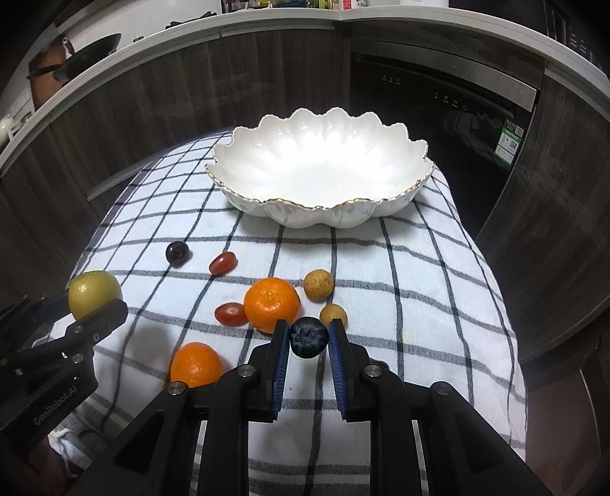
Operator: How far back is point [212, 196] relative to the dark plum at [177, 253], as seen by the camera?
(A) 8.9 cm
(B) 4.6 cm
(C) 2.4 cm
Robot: (A)
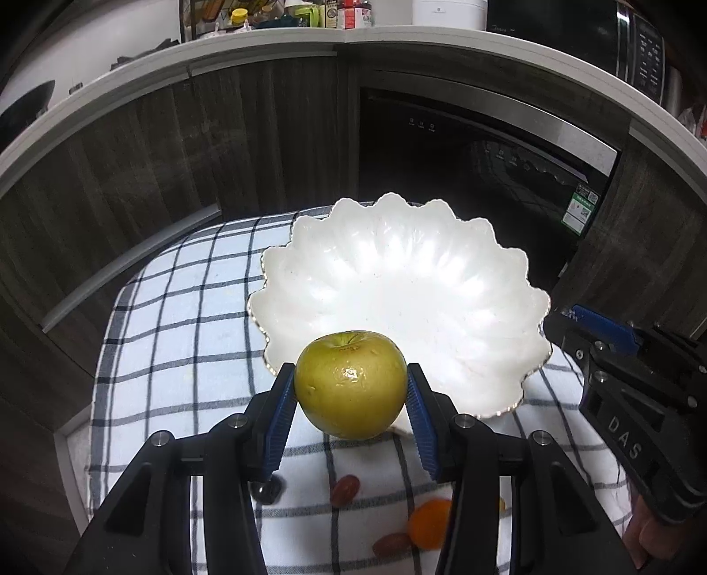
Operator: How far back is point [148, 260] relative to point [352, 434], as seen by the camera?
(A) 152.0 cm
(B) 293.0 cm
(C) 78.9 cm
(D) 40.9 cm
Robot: (D)
